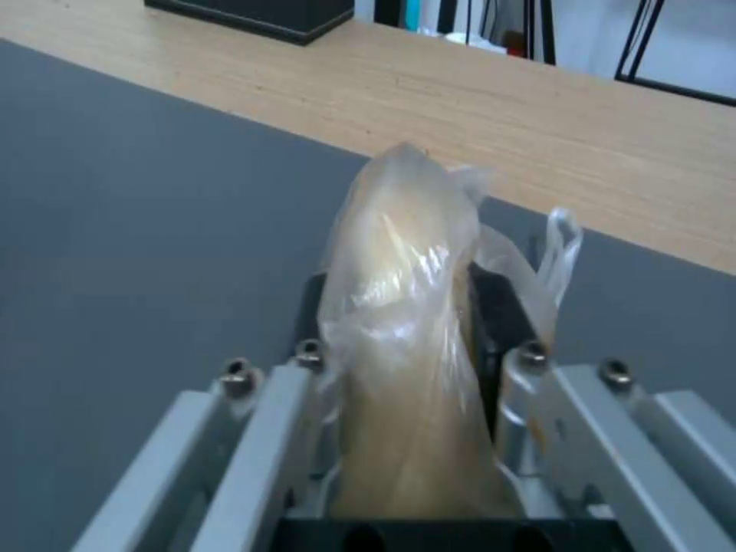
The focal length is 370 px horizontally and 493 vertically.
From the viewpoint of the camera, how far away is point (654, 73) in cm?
218.6

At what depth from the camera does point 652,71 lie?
7.176 ft

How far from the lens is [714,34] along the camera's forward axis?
2026mm
